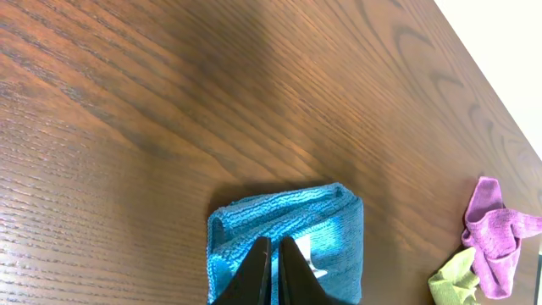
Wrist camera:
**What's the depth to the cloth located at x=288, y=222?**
Approx. 0.194 m

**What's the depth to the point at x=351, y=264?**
Approx. 0.241 m

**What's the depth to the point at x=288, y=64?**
Approx. 0.246 m

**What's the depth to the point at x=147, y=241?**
Approx. 0.181 m

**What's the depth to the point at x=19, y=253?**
Approx. 0.145 m

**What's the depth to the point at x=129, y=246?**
Approx. 0.175 m

